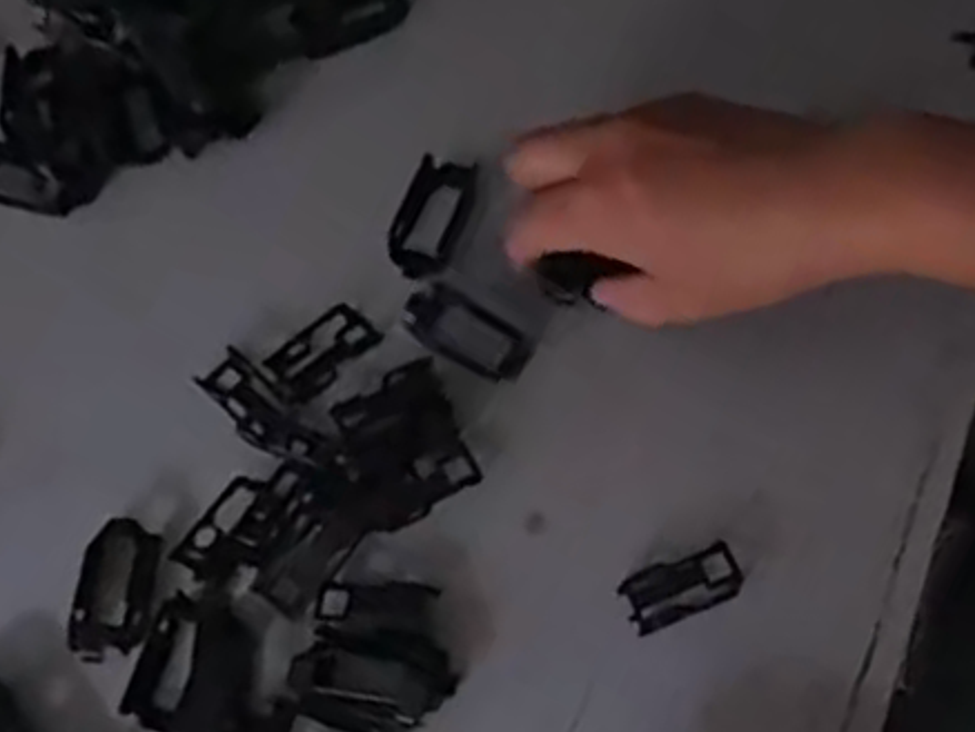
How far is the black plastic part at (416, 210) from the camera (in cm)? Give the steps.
Edge pixels: (455, 163), (405, 278)
Real size ≈ 4.8 cm
Size in pixels = √((455 − 405)² + (278 − 163)²) = 125 px
Focal length ≈ 1270 px
Depth = focal length × real size / size in pixels = 1270 × 4.8 / 125 = 48.8 cm
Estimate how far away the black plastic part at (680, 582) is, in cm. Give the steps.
Edge pixels: (629, 616), (741, 569)
Real size ≈ 4.1 cm
Size in pixels = √((741 − 629)² + (616 − 569)²) = 121 px
Depth = focal length × real size / size in pixels = 1270 × 4.1 / 121 = 43.0 cm
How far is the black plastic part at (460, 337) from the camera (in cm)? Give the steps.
Edge pixels: (408, 297), (522, 370)
Real size ≈ 4.9 cm
Size in pixels = √((522 − 408)² + (370 − 297)²) = 135 px
Depth = focal length × real size / size in pixels = 1270 × 4.9 / 135 = 46.1 cm
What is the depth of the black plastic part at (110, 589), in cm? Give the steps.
Edge pixels: (130, 517), (95, 662)
Real size ≈ 5.1 cm
Size in pixels = √((130 − 95)² + (662 − 517)²) = 149 px
Depth = focal length × real size / size in pixels = 1270 × 5.1 / 149 = 43.5 cm
